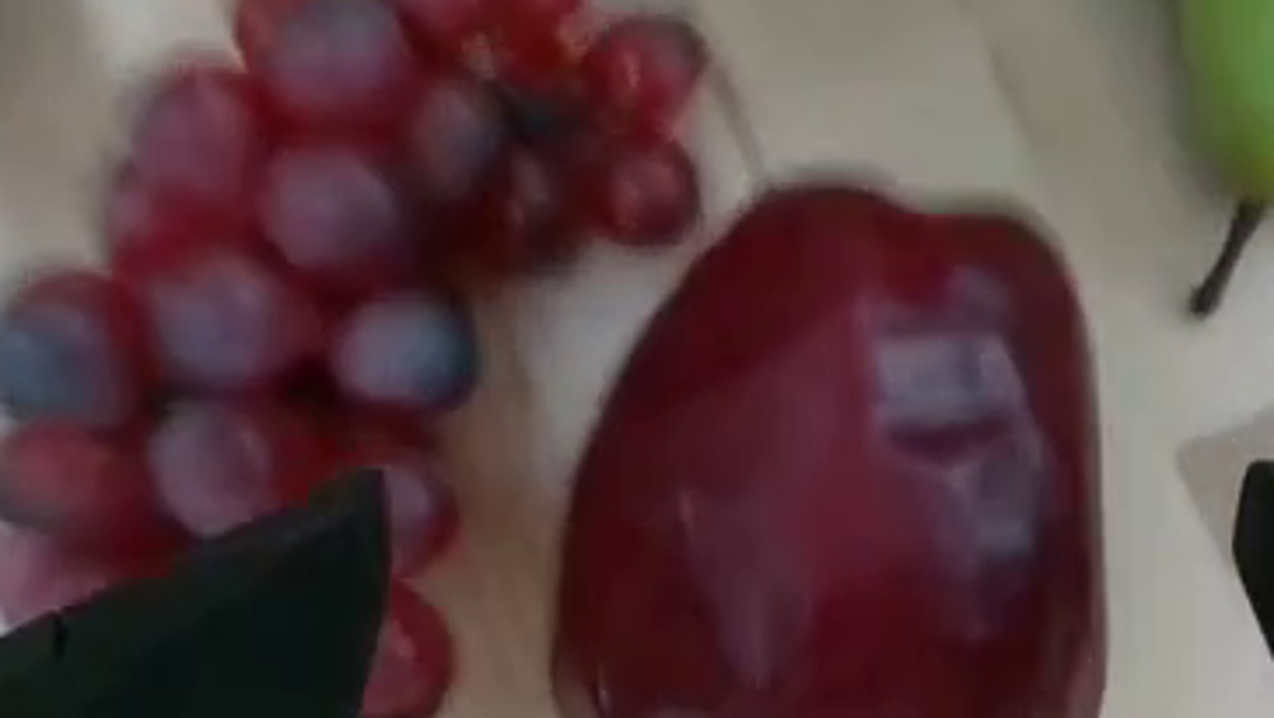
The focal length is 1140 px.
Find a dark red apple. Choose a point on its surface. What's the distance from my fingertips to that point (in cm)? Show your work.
Where the fingertips would meet: at (815, 522), depth ≈ 11.0 cm
Dark red apple: at (838, 555), depth ≈ 11.4 cm
Ahead = object depth - fingertip depth = 11.4 - 11.0 = 0.4 cm
Right of the fingertips ≈ 0.3 cm
Down from the fingertips ≈ 0.4 cm
Total distance = sqrt(ahead^2 + right^2 + down^2) = sqrt(0.4^2 + 0.3^2 + 0.4^2) = 0.6 cm
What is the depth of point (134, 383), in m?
0.13
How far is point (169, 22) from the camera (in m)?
0.19
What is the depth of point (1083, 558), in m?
0.12
